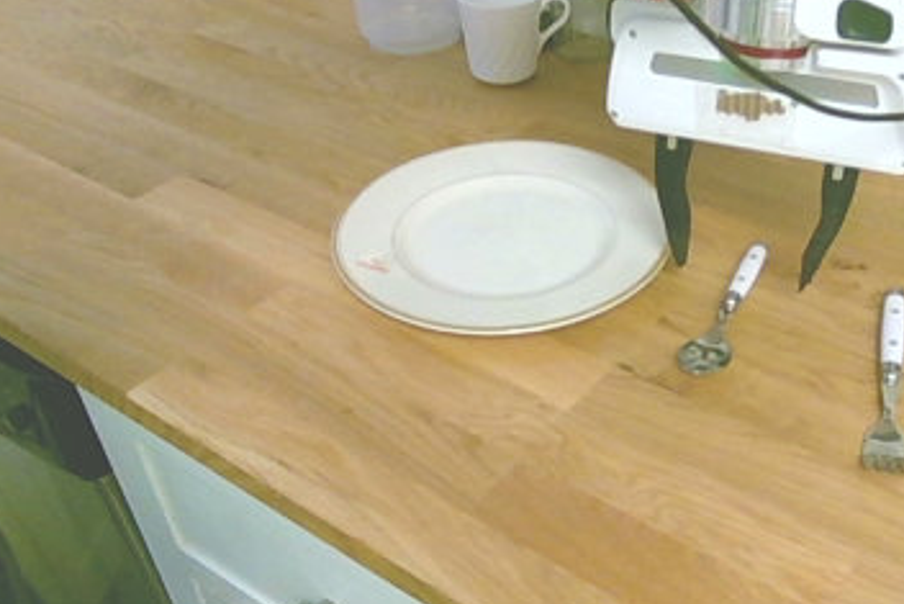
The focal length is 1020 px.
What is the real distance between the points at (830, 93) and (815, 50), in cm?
2.9
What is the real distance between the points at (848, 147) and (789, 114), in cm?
4.0
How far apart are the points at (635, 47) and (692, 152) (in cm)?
7.7
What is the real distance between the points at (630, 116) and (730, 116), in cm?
6.7
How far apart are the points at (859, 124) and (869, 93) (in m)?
0.019
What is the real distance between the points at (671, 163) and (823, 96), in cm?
11.2
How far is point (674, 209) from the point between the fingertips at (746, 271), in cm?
6.6
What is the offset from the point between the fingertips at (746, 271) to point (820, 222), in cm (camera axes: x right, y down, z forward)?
3.9, -2.9, -5.3
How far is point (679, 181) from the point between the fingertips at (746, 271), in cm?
8.0
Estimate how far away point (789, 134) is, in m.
0.614
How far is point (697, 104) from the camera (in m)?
0.628
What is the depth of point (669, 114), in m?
0.639
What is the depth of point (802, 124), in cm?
60.8
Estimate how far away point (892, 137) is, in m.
0.589
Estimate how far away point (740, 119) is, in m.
0.622
